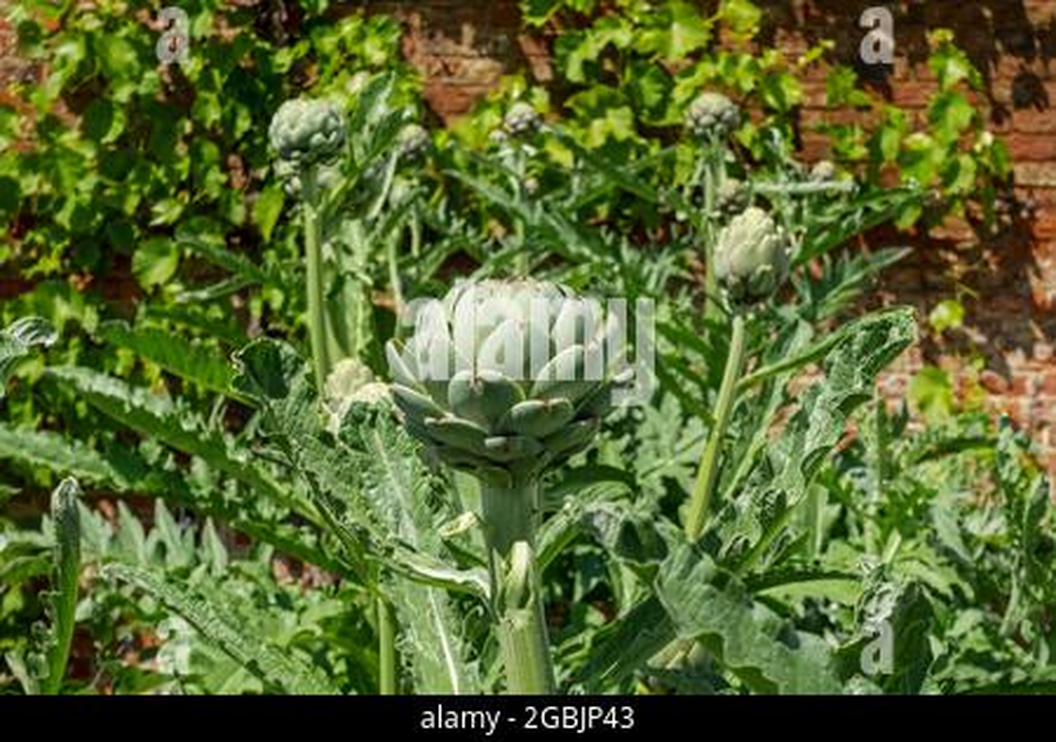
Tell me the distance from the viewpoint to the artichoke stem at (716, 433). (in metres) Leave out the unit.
1.66
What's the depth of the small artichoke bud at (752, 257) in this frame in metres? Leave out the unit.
1.75
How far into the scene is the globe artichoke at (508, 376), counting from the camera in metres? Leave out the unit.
1.25
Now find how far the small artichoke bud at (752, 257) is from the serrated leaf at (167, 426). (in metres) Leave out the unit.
0.43
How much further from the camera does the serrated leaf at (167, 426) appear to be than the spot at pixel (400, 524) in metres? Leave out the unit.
0.27
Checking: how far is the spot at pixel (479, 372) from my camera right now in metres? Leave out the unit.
1.25
